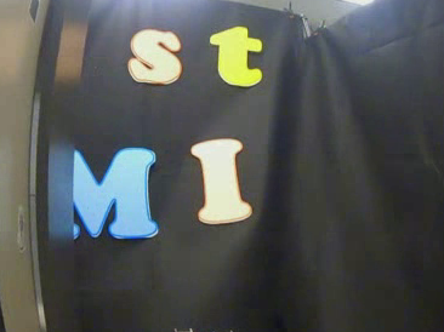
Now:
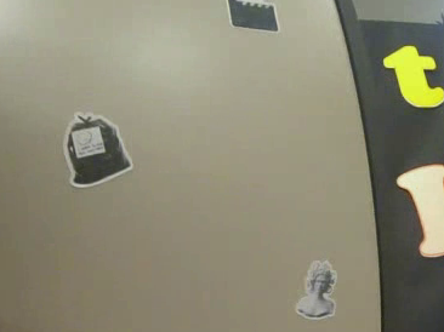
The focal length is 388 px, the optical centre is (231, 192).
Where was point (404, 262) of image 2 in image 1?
[180, 223]
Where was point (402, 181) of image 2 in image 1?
[196, 149]
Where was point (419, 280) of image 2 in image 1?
[192, 242]
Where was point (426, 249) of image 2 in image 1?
[204, 214]
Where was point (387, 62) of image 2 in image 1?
[214, 39]
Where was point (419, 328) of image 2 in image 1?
[185, 289]
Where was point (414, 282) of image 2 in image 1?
[186, 244]
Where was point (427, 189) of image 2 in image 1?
[218, 160]
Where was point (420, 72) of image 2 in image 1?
[243, 52]
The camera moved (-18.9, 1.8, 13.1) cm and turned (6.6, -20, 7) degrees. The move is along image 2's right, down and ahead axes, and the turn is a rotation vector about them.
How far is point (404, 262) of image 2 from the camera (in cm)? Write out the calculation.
In image 1: (180, 223)
Lens distortion: too large to triangulate
Depth ~ 86.2 cm
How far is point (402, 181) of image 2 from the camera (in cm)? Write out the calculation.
In image 1: (196, 149)
Lens distortion: too large to triangulate
Depth ~ 94.6 cm
